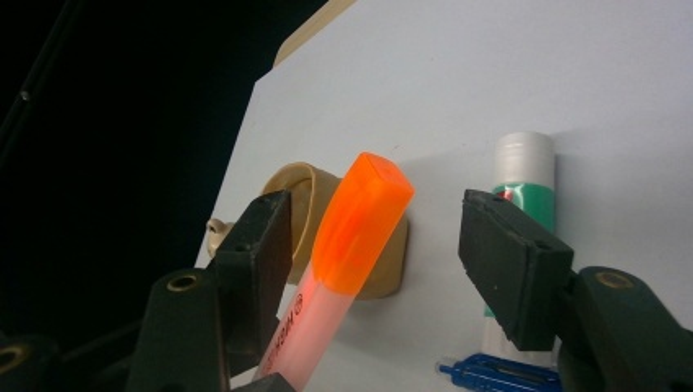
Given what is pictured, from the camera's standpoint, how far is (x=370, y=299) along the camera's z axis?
0.22 metres

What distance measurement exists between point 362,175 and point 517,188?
8.6 cm

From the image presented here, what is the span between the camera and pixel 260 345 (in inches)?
3.02

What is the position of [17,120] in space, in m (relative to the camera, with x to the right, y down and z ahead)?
(-0.859, -0.200, 0.923)

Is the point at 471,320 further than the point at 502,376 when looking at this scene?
Yes

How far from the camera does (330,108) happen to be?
0.37 meters

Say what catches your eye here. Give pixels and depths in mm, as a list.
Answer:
- orange cap [365, 221]: 95 mm

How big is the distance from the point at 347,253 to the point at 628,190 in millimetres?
120

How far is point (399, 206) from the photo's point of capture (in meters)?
0.10

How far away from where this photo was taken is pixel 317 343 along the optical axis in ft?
0.31

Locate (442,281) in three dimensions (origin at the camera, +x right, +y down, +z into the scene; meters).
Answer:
(0.053, 0.047, 0.194)

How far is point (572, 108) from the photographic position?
6.59 inches

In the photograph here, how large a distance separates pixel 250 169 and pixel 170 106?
0.84m

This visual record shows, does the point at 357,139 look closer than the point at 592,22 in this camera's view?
No

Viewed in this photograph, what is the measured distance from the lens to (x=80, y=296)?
3.126ft

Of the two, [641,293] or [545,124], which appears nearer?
[641,293]

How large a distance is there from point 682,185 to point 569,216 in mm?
38

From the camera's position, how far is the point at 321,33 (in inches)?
18.09
